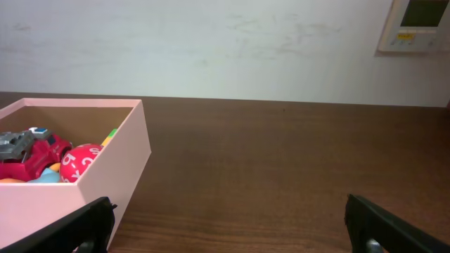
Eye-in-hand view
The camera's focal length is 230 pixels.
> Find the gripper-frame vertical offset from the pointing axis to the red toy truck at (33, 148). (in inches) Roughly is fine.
Down: 3 inches
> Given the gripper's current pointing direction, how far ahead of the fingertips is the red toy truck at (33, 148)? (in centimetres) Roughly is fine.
19 centimetres
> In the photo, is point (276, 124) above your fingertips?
Yes
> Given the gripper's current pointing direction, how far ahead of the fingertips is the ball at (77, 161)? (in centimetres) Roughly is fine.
14 centimetres
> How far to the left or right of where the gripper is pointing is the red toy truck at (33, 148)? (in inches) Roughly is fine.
Left: 10 inches
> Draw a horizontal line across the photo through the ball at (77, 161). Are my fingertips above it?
No
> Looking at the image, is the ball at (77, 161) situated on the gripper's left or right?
Left
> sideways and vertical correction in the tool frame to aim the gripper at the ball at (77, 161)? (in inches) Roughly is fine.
Left: 6 inches and down: 3 inches
